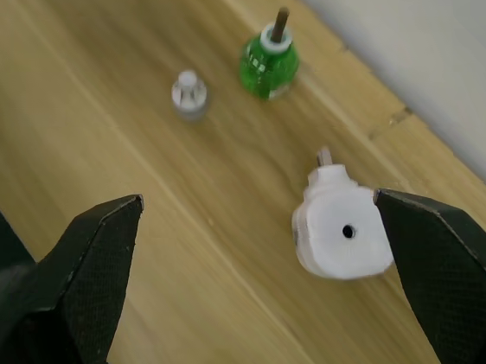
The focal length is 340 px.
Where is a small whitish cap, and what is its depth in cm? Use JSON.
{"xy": [189, 93], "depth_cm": 24.6}
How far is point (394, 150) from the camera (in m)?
0.27
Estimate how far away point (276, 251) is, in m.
0.24
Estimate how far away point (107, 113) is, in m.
0.25
